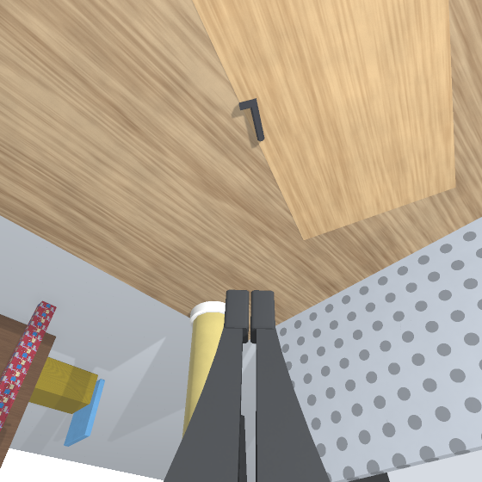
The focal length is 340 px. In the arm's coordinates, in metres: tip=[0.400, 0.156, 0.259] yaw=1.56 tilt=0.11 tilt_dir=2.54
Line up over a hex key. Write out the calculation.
Hex key: at (255, 116)
Where the gripper would land: (235, 74)
Error right in the picture ≈ 0.021 m
Error up in the picture ≈ -0.044 m
Picture right, in the arm's axes = (cos(yaw), sin(yaw)) = (cos(1.56), sin(1.56)) = (0.011, 1.000)
Picture up, in the arm's axes = (-sin(yaw), cos(yaw)) = (-1.000, 0.011)
Move = error right × picture right + error up × picture up = 0.021 × (0.011, 1.000) + (-0.044) × (-1.000, 0.011) = (0.044, 0.021) m
Goal = tip + move = (0.400, 0.156) + (0.044, 0.021) = (0.444, 0.177) m
Length of the move = √(0.044² + 0.021²) = 0.049 m
Lined up already (within 0.02 m)? 0.049 ≥ 0.02, so no
